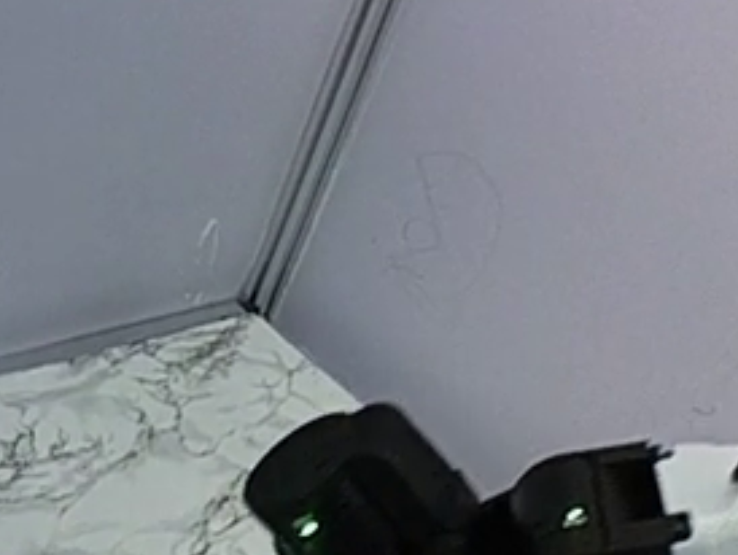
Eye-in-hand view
[INFO] distance to the spot at (556, 249) minus distance to the spot at (521, 532): 463 millimetres
[INFO] deeper of the spot at (154, 117) and the spot at (308, 408): The spot at (308, 408)
[INFO] the spot at (257, 456) depth: 746 millimetres
[INFO] depth to the spot at (558, 195): 789 millimetres
